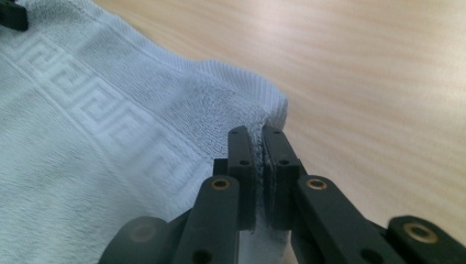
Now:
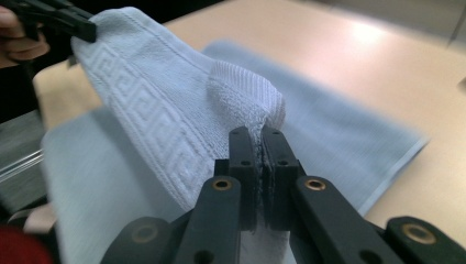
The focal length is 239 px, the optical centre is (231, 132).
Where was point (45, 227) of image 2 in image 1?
out of view
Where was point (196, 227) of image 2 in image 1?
on the gripper
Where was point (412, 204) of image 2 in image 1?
[326, 149]
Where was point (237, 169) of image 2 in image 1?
on the gripper
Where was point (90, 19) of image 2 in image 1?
moved
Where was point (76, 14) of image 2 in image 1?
moved
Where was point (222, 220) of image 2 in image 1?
on the gripper
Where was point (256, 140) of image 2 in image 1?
moved
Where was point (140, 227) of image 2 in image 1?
on the gripper
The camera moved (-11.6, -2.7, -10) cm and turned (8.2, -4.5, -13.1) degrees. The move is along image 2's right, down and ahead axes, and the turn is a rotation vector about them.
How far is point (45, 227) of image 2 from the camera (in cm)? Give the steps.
In image 1: out of view, so can't triangulate
Depth ~ 31.6 cm
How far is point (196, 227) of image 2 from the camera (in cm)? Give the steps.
In image 1: it moves with the camera, so can't triangulate
Depth ~ 5.5 cm
